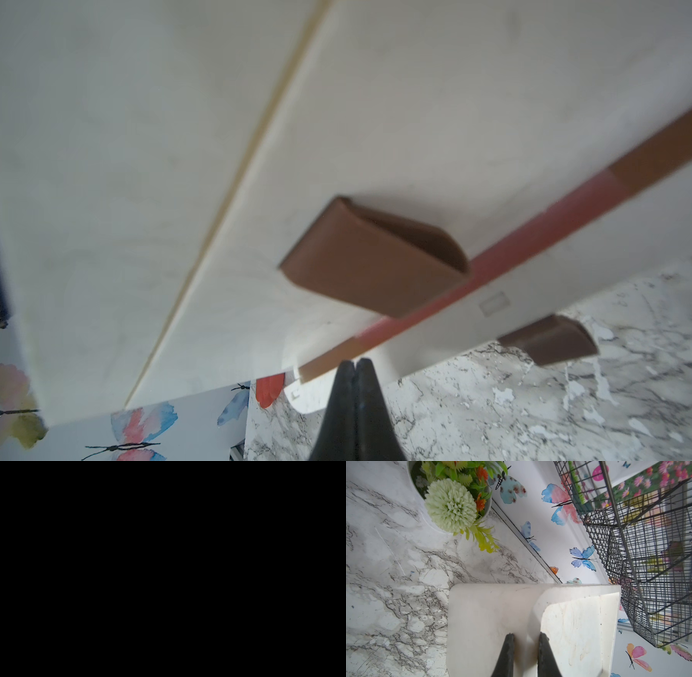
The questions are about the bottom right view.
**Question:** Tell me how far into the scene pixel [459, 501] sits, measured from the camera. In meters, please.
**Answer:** 0.16 m.

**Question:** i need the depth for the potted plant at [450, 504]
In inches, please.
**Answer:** 6 in.

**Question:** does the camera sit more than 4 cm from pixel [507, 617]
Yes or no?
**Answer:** Yes.

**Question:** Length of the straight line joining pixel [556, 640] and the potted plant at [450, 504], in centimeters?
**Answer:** 24 cm.

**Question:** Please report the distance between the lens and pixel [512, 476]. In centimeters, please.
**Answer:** 32 cm.

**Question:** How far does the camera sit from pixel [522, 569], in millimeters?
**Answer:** 451 mm.

